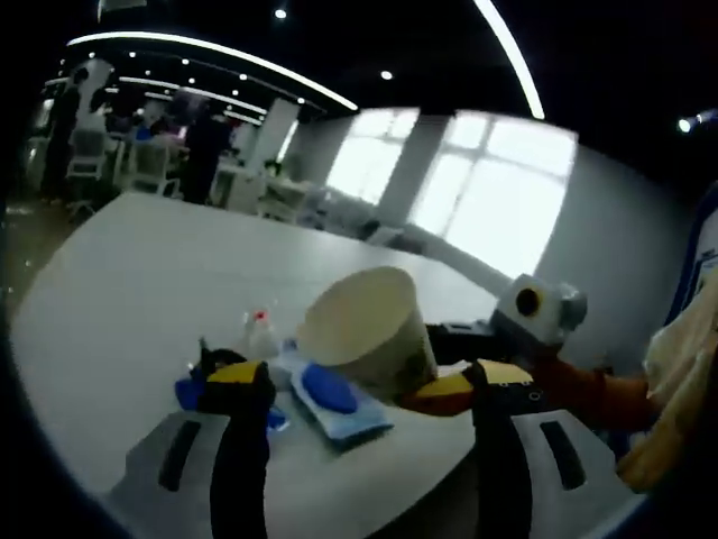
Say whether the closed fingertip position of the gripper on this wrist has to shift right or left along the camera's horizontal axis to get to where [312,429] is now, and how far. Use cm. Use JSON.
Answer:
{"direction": "left", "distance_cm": 7.1}

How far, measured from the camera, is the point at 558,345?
15.2 centimetres

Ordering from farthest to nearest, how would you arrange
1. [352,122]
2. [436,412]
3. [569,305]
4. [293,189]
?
[352,122]
[293,189]
[569,305]
[436,412]

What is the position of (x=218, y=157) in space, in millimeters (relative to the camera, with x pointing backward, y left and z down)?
(-2023, 1626, -1137)

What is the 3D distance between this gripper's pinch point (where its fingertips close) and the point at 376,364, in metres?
0.028

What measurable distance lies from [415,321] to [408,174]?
3.294 meters

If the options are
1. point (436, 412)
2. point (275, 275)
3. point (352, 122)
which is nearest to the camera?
point (436, 412)

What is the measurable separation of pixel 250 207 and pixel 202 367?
123.07 inches

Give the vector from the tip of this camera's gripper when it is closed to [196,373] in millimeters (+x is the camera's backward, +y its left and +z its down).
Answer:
(-67, 187, 71)

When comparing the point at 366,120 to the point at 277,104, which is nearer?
the point at 366,120

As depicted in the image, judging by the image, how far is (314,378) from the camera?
328mm

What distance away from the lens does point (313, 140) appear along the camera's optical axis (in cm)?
525.8

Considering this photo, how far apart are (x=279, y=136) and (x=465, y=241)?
4880mm

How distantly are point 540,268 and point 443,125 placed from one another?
7.276 ft

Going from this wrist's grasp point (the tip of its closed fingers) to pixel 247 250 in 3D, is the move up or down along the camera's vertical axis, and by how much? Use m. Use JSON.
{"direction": "up", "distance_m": 0.088}

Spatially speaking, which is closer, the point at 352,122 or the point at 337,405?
the point at 337,405

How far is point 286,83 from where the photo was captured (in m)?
3.829

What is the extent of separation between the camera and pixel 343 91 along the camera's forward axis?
12.324ft

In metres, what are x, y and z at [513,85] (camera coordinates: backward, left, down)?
(-1.849, -1.726, -2.109)

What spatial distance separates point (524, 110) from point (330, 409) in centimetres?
315.9

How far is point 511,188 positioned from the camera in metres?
2.108

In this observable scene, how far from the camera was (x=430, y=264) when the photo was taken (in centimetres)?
181.2

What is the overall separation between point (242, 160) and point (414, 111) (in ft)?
14.418

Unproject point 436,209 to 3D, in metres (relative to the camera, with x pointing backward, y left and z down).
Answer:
(-2.799, -0.840, -0.657)

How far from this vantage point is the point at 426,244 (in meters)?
2.832

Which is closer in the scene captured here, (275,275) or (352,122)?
(275,275)

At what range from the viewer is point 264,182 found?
286.0cm
